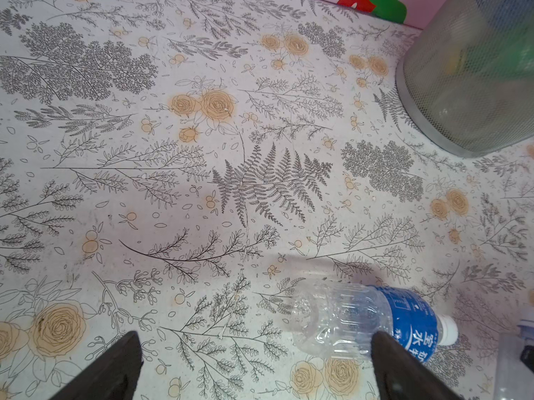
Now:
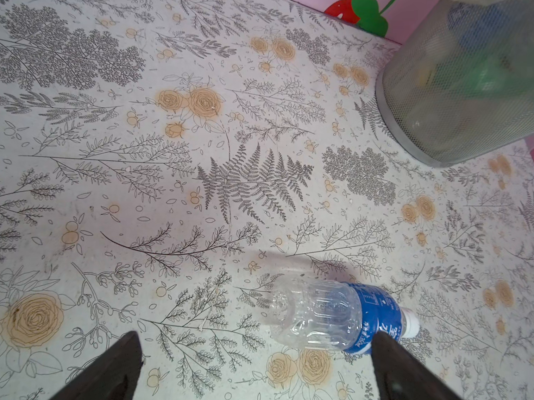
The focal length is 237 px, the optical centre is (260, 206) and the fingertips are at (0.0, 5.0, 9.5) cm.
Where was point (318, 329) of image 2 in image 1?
[344, 338]
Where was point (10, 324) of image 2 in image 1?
[36, 334]
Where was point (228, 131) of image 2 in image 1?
[242, 132]
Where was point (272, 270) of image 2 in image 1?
[292, 274]
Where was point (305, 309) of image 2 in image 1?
[329, 316]
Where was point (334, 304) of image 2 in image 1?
[361, 310]
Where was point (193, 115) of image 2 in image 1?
[206, 119]
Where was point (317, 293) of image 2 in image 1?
[342, 298]
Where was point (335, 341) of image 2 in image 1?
[364, 350]
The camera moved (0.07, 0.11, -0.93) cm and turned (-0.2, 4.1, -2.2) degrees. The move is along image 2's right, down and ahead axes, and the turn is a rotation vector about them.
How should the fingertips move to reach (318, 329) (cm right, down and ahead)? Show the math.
Match in image 1: (344, 338)
Lens distortion: small
Corrected for the turn = (344, 338) rotated by (0.2, -4.1, 2.2) degrees = (320, 337)
Disparity in y = 337 − 329 = 8 px, too small to triangulate
Depth by eye ≈ 21.0 cm
Right of the camera ≈ 5.2 cm
Down from the camera ≈ 10.2 cm
From the fingertips = (right, down, depth) − fingertips = (5.2, 10.2, 21.0) − (0.0, 5.0, 9.5) = (5.2, 5.2, 11.5) cm
Is that point where the fingertips would close? no
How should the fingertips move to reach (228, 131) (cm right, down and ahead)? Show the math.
Match in image 1: (242, 132)
Lens distortion: small
Corrected for the turn = (242, 132) rotated by (0.2, -4.1, 2.2) degrees = (228, 130)
Disparity in y = 130 − 131 = -1 px, too small to triangulate
Depth by eye ≈ 29.8 cm
Right of the camera ≈ -4.0 cm
Down from the camera ≈ -8.9 cm
From the fingertips = (right, down, depth) − fingertips = (-4.0, -8.9, 29.8) − (0.0, 5.0, 9.5) = (-4.0, -13.9, 20.3) cm
Is that point where the fingertips would close? no
